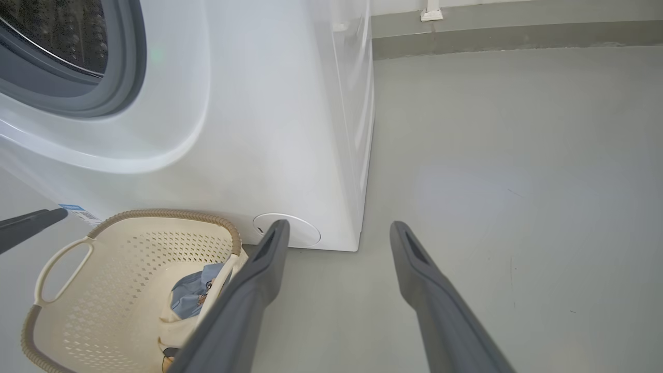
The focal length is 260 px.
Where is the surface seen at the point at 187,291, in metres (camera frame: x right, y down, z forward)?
(-0.208, 0.154, 0.361)

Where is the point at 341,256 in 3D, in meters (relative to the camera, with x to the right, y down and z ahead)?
(0.016, 0.120, 0.430)

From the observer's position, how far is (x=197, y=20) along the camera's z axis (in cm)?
17.7

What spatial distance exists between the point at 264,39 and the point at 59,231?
2.593 ft

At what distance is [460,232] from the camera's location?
0.418 metres

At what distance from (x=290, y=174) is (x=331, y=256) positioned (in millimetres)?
209

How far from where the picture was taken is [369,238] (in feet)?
1.445

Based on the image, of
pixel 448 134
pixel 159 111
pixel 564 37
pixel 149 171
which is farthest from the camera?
pixel 564 37

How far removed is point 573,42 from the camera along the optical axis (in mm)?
681

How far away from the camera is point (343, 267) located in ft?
1.369

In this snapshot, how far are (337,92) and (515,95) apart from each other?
59.8 centimetres

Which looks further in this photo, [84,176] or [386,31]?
[386,31]

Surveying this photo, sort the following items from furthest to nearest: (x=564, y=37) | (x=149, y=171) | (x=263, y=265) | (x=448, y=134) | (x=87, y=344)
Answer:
(x=564, y=37)
(x=448, y=134)
(x=87, y=344)
(x=149, y=171)
(x=263, y=265)

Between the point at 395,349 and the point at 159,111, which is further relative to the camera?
the point at 395,349

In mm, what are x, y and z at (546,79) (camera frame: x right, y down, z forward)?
(545, -271, 621)

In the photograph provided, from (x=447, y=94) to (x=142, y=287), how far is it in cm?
80.6

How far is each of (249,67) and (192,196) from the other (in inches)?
9.19

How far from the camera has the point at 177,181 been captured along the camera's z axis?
1.064ft

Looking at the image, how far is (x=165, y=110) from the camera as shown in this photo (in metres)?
0.258

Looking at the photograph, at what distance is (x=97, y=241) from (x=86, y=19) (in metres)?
0.333

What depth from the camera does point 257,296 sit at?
6.6cm

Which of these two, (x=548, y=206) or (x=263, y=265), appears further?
(x=548, y=206)

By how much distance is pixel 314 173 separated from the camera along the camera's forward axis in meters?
0.271
